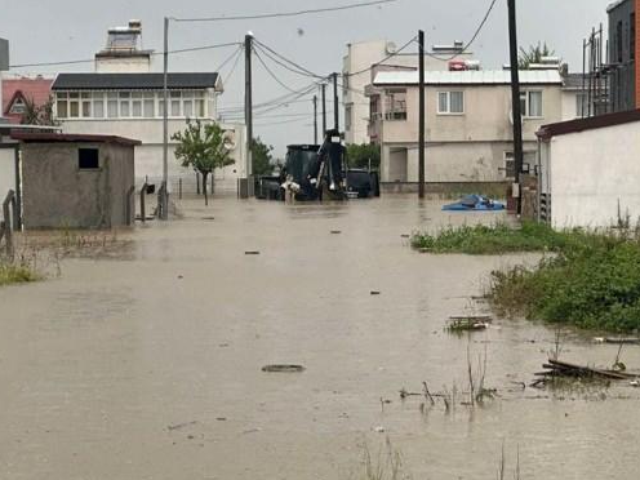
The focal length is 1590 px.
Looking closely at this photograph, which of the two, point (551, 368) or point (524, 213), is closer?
point (551, 368)

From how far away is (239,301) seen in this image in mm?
23113

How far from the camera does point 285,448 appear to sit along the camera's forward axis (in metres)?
11.8

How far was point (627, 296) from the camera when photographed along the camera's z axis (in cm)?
1856

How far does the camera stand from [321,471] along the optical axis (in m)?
11.0

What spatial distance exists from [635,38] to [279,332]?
117 ft

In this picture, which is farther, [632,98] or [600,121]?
[632,98]

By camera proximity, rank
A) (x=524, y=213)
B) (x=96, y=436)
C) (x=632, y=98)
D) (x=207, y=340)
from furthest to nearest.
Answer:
(x=632, y=98) → (x=524, y=213) → (x=207, y=340) → (x=96, y=436)

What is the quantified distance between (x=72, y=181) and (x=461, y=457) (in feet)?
106

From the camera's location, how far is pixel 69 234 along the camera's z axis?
1539 inches

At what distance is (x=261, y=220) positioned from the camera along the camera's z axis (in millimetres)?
51637

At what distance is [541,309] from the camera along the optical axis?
1995 cm

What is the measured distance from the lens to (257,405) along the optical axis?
13.8 m

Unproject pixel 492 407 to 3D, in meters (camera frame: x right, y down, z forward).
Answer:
(1.47, 1.42, 13.53)

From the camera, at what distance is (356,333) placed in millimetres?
19115

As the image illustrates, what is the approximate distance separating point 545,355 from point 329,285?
29.9 feet

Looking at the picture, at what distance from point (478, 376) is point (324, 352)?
2540 mm

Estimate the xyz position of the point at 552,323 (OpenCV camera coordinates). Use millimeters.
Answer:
(2837, 1014, 19325)

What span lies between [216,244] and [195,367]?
2089cm

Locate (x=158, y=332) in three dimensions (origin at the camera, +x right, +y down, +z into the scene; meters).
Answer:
(-1.97, 1.12, 19.36)

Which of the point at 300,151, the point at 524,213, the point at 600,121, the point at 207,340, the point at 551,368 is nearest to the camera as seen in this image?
the point at 551,368

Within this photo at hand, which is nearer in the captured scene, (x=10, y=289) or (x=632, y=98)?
(x=10, y=289)

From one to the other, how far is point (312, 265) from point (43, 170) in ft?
48.1
